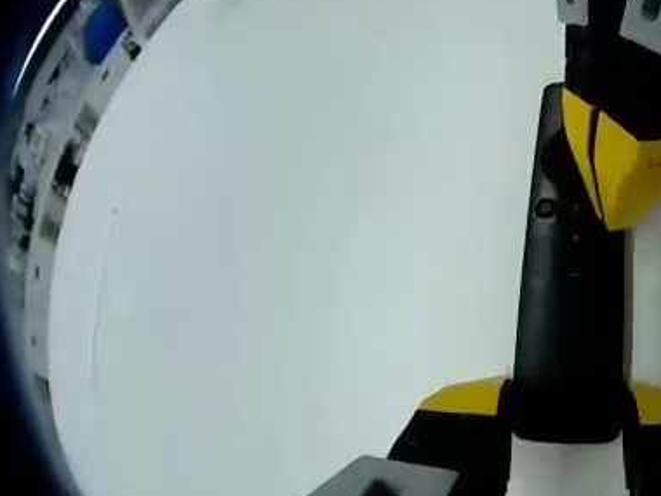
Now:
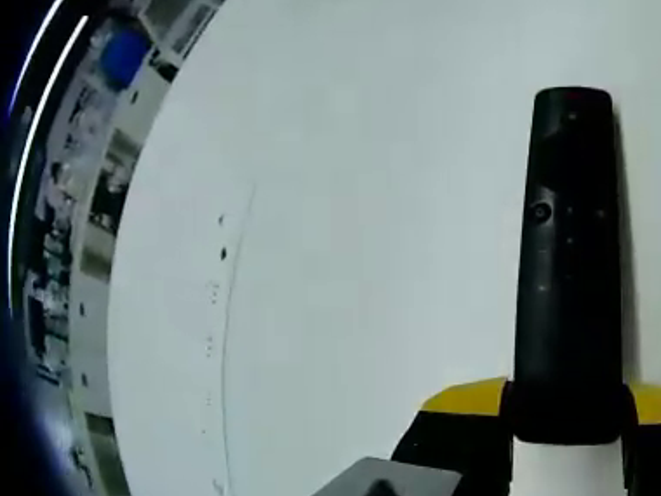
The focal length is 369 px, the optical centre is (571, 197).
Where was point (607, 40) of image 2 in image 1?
[299, 65]
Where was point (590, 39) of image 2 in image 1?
[292, 64]
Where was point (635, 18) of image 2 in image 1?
[327, 43]
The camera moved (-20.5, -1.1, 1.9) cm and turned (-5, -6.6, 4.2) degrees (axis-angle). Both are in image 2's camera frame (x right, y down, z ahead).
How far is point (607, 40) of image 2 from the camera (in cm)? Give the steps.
Same point in image 1: (299, 65)
Lens distortion: too large to triangulate
Depth ≈ 19.9 cm
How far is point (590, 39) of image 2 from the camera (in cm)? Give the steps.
Same point in image 1: (292, 64)
Lens distortion: too large to triangulate
Depth ≈ 20.1 cm
